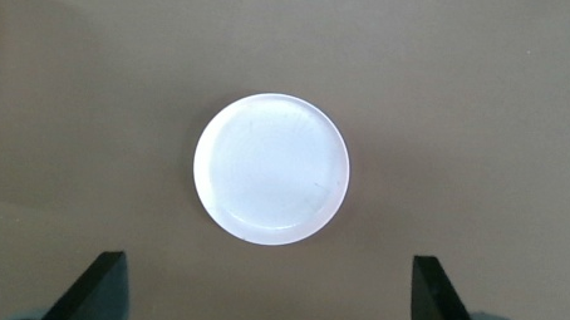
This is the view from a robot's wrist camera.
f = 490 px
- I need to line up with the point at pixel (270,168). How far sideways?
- 30 millimetres to the left
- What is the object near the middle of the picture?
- It is a round white plate or shallow dish.
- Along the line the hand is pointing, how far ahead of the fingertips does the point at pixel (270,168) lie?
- 425 millimetres
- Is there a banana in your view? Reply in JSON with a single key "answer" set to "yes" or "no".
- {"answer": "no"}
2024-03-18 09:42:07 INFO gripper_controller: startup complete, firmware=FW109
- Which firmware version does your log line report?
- The log line reports firmware FW109.
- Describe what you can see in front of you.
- A round white dish sits on a plain brownish-grey surface, with the dark tips of my gripper showing at the bottom left and bottom right.
